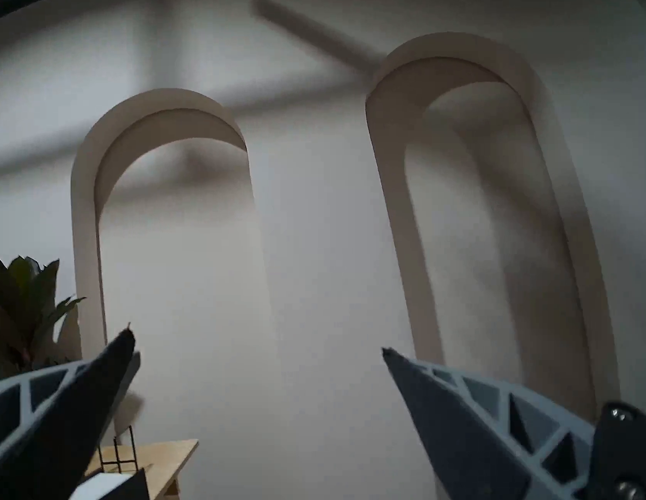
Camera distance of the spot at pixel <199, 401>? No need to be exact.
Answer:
150 centimeters
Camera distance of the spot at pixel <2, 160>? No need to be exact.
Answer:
146 centimeters
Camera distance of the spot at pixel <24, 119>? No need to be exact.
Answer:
149 centimeters
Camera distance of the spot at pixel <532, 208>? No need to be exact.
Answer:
166 centimeters
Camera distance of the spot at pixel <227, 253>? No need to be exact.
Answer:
159 centimeters
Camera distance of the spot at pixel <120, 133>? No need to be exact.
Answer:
167 centimeters
